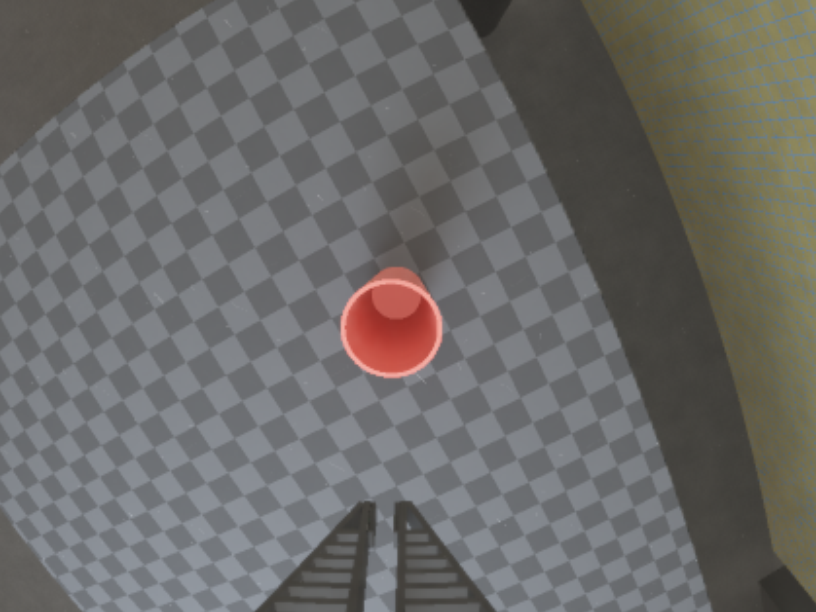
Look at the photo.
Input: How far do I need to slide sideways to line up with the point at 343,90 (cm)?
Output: left by 4.9
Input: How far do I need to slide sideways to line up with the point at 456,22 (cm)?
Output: right by 4.3
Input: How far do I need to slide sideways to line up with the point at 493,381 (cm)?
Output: right by 7.8
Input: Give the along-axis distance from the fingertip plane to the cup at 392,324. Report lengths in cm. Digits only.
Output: 31.5
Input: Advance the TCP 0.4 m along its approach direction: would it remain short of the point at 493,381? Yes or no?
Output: no
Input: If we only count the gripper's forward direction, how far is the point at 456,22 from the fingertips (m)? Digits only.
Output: 0.336
